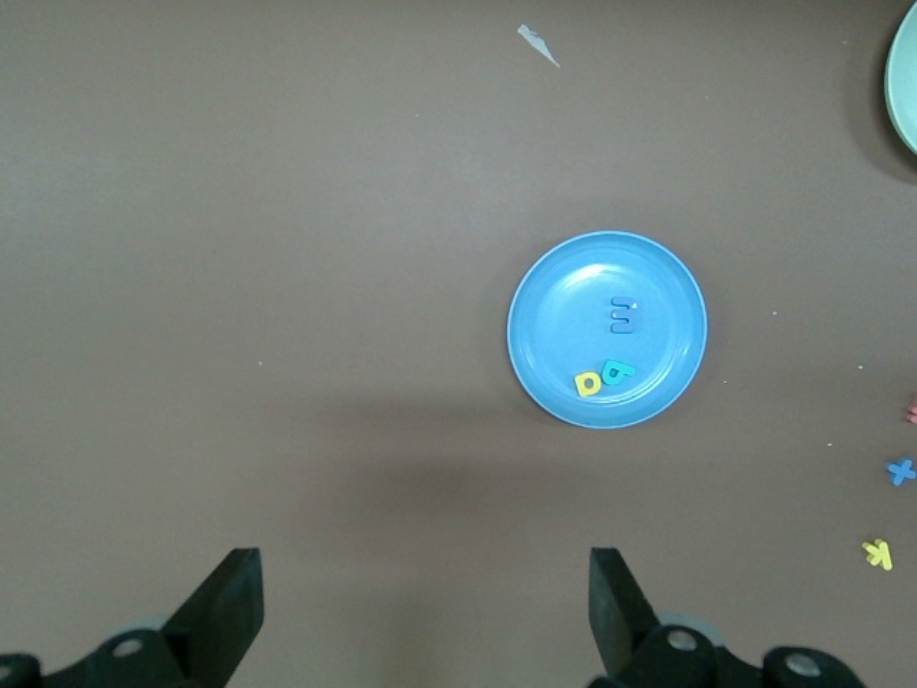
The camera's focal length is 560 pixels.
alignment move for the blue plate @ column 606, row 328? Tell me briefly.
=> The move is 157 mm right and 48 mm up.
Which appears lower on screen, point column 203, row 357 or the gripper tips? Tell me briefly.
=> In the image, the gripper tips appear lower than point column 203, row 357.
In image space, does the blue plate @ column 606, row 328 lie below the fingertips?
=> No.
